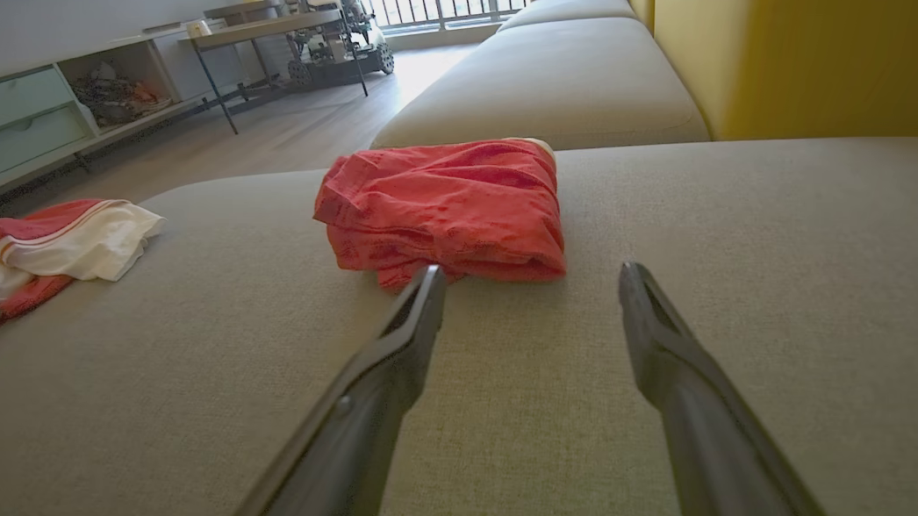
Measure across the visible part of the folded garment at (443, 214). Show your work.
Physical span ~ 14.7 cm
Opposite edges: (325, 223), (558, 207)
Apparent span = sqrt((558 - 325)**2 + (223 - 207)**2) = 234 px
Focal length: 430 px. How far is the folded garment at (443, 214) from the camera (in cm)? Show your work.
Distance = focal length * physical span / apparent span = 430 * 14.7 / 234 = 27.0 cm
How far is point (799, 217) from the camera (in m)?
0.31
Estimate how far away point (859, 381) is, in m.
0.20
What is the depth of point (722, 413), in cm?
6.6
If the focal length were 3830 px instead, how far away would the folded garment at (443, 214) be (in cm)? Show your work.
Distance = focal length * physical span / apparent span = 3830 * 14.7 / 234 = 240.6 cm
